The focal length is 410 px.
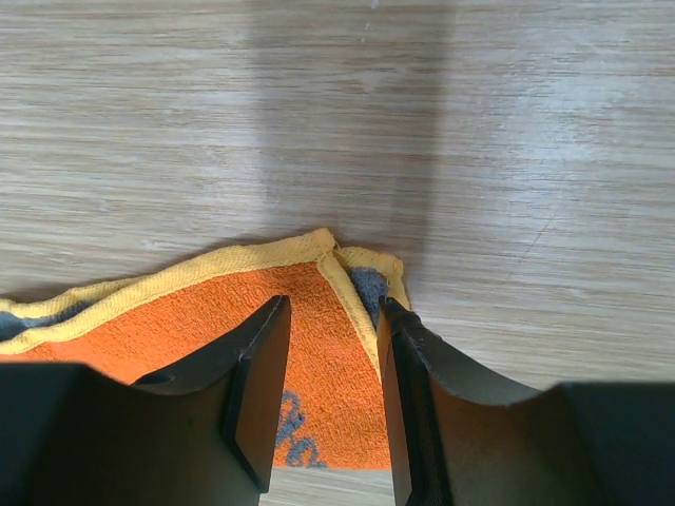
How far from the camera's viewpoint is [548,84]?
106 millimetres

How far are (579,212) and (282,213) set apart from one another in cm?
9.5

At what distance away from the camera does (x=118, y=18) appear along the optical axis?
115mm

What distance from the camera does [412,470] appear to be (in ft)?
0.253

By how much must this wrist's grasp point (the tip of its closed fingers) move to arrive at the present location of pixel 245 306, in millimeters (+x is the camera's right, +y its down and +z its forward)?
(-34, 3, 14)

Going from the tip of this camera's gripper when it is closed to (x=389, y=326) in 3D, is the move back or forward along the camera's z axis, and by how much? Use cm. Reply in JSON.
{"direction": "back", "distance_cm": 3.9}

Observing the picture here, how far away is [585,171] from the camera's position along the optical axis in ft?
0.384

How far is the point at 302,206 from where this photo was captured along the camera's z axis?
0.459ft

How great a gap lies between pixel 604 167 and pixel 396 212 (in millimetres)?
61

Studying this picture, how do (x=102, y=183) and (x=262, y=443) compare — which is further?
(x=102, y=183)

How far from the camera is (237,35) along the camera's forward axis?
11.2 centimetres

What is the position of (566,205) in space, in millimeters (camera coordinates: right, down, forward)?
(69, -14, 124)

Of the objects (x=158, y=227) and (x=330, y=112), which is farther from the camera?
(x=158, y=227)

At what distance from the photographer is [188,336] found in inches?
7.04

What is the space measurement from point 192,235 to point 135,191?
0.082ft

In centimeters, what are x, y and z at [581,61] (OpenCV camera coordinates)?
(6.1, -4.8, 10.2)

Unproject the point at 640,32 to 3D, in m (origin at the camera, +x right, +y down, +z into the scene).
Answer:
(0.071, -0.052, 0.096)

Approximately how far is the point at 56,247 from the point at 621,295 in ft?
0.715

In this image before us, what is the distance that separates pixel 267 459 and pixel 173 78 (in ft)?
0.360

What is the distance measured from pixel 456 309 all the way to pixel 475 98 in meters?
0.077

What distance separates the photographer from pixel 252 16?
10.9 centimetres

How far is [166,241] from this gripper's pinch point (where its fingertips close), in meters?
0.069

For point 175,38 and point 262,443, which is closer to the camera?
point 262,443

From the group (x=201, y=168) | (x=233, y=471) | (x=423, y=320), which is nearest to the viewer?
(x=233, y=471)

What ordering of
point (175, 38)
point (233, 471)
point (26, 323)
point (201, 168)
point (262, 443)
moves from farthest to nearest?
point (26, 323)
point (201, 168)
point (175, 38)
point (262, 443)
point (233, 471)

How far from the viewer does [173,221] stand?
0.153 meters

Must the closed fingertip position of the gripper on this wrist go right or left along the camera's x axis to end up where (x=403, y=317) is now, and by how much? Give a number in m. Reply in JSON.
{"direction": "right", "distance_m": 0.020}
